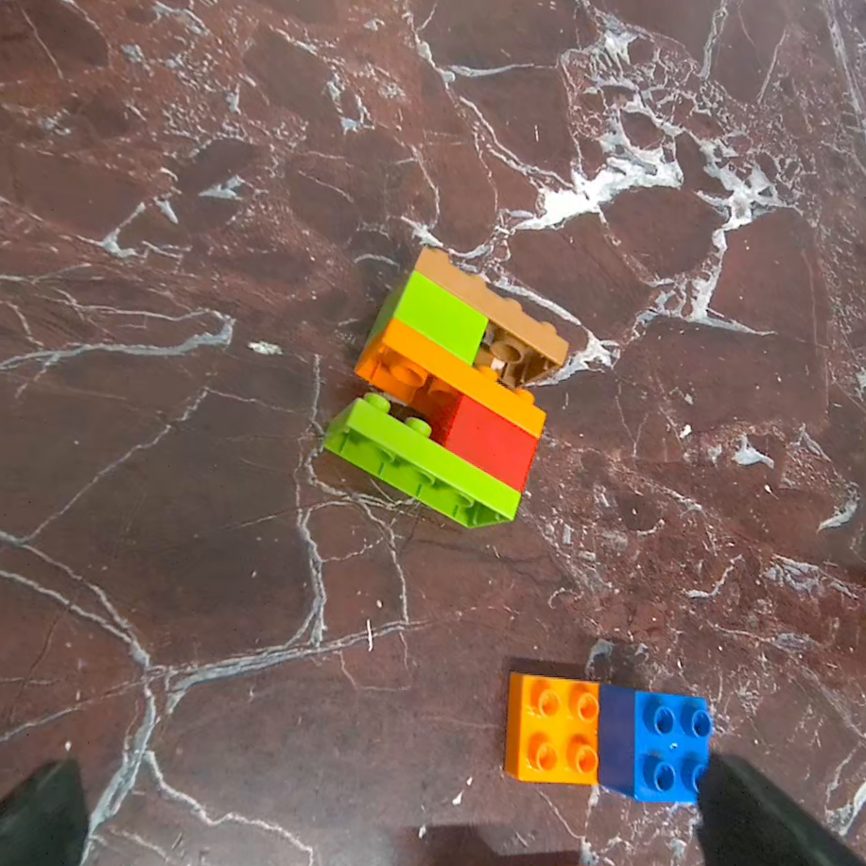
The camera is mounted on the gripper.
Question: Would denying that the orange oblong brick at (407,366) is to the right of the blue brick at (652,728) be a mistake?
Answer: No.

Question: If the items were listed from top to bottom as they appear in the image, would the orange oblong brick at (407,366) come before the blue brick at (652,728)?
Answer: Yes.

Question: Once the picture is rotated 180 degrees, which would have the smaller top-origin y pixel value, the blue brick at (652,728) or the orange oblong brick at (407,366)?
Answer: The blue brick.

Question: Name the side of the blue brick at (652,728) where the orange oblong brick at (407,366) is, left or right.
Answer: Left.

